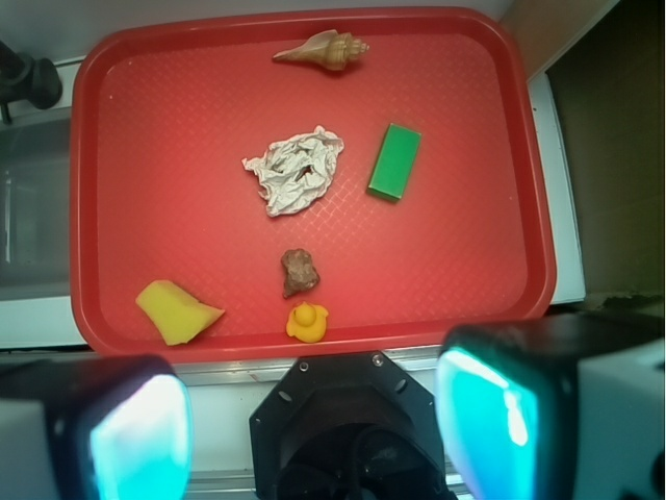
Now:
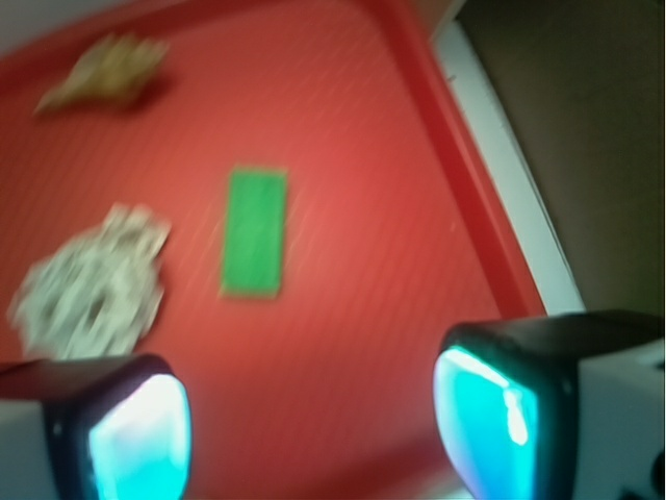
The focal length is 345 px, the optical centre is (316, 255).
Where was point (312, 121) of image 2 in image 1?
[440, 111]
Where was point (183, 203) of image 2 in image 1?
[352, 137]
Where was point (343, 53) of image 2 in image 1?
[469, 76]
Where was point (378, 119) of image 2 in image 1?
[481, 121]
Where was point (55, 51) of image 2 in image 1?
[295, 23]
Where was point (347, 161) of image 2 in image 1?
[455, 141]
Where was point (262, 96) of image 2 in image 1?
[414, 88]
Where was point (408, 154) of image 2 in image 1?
[494, 147]
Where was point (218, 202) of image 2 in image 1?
[372, 142]
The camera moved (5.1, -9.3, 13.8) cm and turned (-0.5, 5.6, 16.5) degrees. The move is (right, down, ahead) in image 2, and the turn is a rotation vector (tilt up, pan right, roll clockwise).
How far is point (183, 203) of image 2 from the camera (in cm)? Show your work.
In image 1: (352, 137)
Lens distortion: small
Corrected for the turn = (352, 137) rotated by (0.5, -5.6, -16.5) degrees = (283, 133)
Shift in x = 283 − 183 = 100 px
Pixels from centre = 283 − 316 = -33 px
Depth = (focal length × move right − pixels from centre × move ahead) / shift = (345 × 5.1 − (-33) × 13.8) / 100 = (1759.5 − (-455.4)) / 100 = 2214.9 / 100 = 22.1 cm
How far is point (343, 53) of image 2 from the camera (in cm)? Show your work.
In image 1: (469, 76)
Lens distortion: too large to triangulate
Estimated depth ≈ 23.9 cm
